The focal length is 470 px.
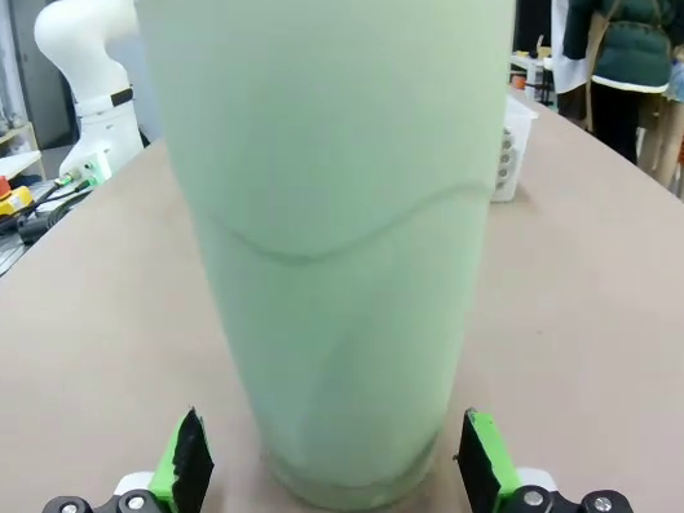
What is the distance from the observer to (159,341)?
0.749ft

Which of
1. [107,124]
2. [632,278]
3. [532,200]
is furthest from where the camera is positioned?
[107,124]

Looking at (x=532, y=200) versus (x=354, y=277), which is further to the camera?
(x=532, y=200)

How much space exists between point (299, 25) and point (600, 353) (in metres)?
0.21

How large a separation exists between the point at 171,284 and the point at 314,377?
0.19 m

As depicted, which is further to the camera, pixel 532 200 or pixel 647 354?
pixel 532 200

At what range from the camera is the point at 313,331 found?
101mm

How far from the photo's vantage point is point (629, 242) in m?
0.29

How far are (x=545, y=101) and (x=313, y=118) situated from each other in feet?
9.30

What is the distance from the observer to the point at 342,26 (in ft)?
0.22

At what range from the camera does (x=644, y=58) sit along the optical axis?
1330mm

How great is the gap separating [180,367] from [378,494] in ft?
0.39

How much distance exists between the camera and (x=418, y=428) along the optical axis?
127 millimetres

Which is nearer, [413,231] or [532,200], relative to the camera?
[413,231]

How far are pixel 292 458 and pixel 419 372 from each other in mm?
52

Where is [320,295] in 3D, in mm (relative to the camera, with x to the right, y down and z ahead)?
(-4, 8, 95)

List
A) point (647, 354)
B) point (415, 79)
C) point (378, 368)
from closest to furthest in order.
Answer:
point (415, 79)
point (378, 368)
point (647, 354)

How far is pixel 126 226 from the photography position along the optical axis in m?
0.36

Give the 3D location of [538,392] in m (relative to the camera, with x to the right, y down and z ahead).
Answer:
(0.086, 0.058, 0.186)

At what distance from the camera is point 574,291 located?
0.25m

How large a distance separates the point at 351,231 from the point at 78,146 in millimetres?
880

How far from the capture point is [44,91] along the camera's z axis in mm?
3994

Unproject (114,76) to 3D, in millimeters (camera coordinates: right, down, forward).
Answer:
(-406, -328, 734)
